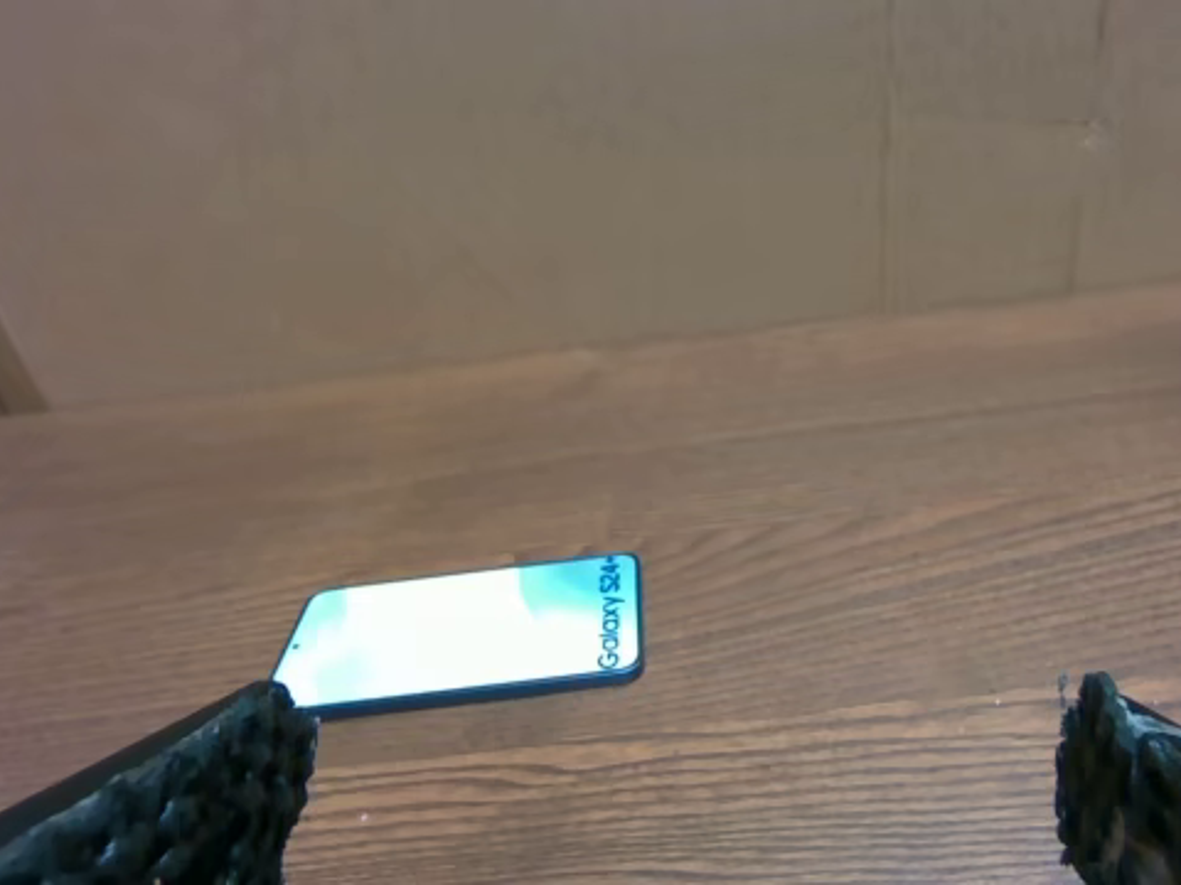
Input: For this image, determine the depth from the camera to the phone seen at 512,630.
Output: Close to 344 millimeters.
